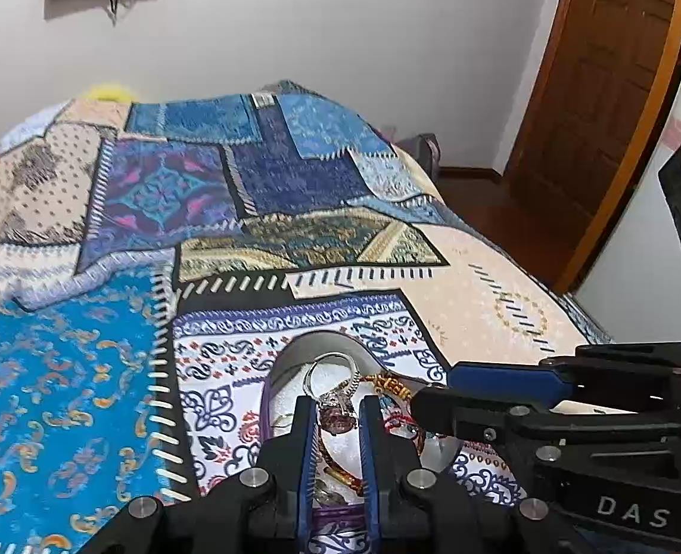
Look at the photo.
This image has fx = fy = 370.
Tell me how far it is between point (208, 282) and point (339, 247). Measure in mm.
about 119 millimeters
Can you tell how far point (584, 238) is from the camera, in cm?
about 102.1 centimeters
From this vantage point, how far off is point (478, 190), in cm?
about 196.5 centimeters
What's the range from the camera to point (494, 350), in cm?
about 25.3 centimeters
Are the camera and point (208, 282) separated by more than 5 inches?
yes
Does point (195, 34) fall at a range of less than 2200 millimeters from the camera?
yes
